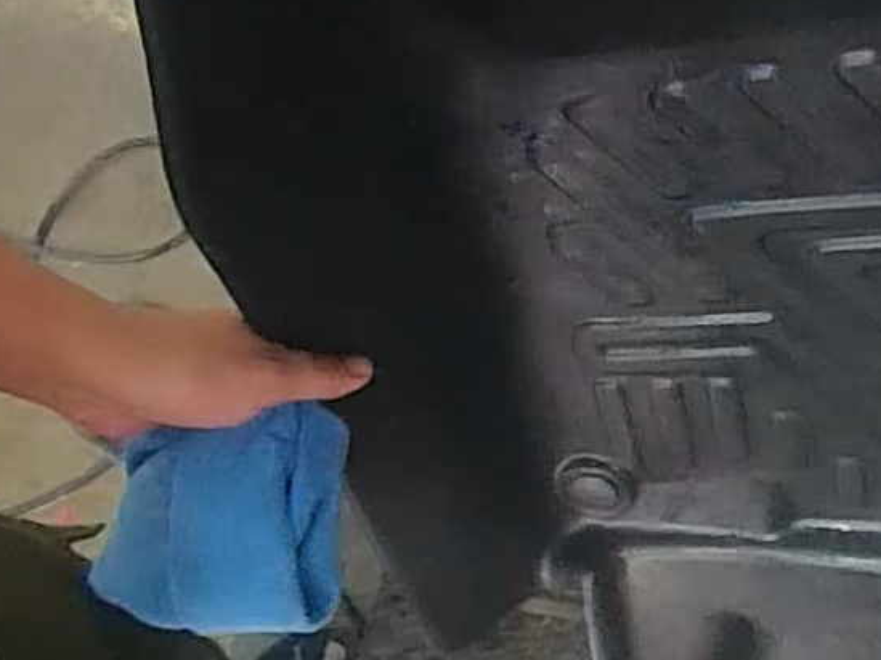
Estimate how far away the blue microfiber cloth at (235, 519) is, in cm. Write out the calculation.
Opposite edges: (89, 570), (342, 568)
Actual size ~ 12.8 cm
Apparent size = sqrt((342 - 89)**2 + (570 - 568)**2) = 253 px
Focal length ~ 970 px
Distance = focal length * actual size / apparent size = 970 * 12.8 / 253 = 49.1 cm
